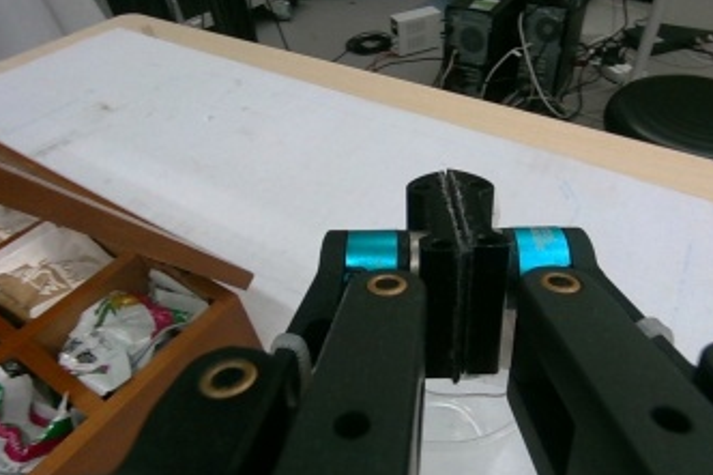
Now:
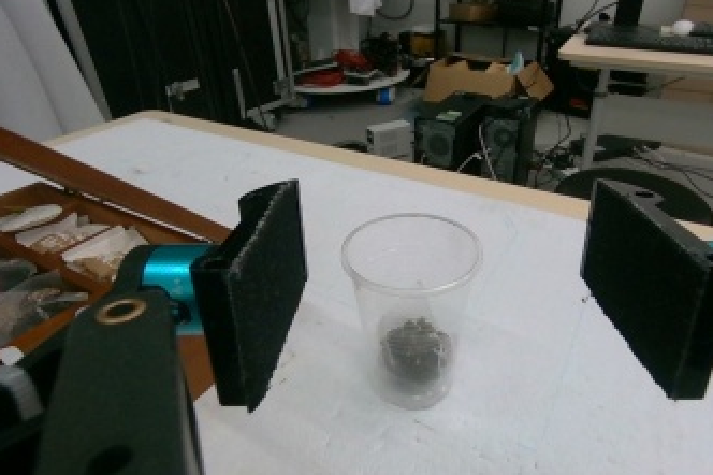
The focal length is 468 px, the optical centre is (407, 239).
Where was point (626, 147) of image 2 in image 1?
[688, 37]
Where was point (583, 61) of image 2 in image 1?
out of view
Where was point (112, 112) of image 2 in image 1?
[109, 3]
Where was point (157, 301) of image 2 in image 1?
on the gripper
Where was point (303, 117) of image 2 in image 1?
[322, 2]
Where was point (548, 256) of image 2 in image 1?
[621, 247]
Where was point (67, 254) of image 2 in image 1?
out of view
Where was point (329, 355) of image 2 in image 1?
hidden
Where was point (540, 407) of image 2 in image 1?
out of view
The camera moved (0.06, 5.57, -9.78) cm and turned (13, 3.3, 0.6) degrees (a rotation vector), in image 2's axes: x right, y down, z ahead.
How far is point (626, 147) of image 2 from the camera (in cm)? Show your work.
Match in image 1: (688, 37)
Lens distortion: small
Corrected for the turn = (688, 37) rotated by (-13, -3.3, -0.6) degrees = (634, 155)
Shift in x = 634 − 626 = 8 px, too small to triangulate
Depth by eye ≈ 236.2 cm
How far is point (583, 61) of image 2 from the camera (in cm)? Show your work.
Match in image 1: out of view, so can't triangulate
Depth by eye ≈ 127.6 cm
